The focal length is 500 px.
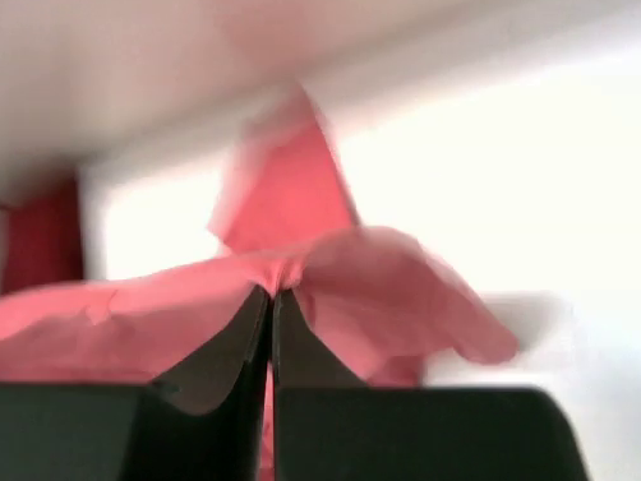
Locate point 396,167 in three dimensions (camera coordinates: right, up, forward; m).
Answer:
(0.075, 0.072, 0.498)

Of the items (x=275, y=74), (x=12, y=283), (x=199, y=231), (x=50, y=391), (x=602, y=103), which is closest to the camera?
(x=50, y=391)

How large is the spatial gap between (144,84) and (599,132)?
394 mm

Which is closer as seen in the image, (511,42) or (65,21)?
(65,21)

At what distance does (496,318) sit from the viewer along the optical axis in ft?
1.406

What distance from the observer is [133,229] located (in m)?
0.716

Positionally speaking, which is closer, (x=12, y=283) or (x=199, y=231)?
(x=199, y=231)

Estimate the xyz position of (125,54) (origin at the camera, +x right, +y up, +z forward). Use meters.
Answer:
(-0.161, 0.155, 0.403)

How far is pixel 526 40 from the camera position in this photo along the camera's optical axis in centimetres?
43.4

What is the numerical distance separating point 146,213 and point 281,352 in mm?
664

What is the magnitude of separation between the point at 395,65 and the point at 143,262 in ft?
1.423

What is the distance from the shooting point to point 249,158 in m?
0.599

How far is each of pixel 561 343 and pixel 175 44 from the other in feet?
1.280

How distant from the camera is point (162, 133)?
1.888 ft

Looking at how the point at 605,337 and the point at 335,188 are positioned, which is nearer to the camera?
the point at 605,337

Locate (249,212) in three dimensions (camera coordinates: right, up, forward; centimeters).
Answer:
(-8.4, 3.3, 58.6)

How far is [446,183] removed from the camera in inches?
18.45

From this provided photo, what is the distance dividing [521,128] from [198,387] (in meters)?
0.429

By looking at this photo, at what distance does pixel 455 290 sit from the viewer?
447 millimetres

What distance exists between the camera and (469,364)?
43.4 cm

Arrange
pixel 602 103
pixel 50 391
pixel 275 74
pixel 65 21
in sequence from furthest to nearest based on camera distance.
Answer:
pixel 275 74 → pixel 602 103 → pixel 65 21 → pixel 50 391

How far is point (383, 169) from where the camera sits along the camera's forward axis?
506 mm

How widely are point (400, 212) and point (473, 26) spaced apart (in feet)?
0.575
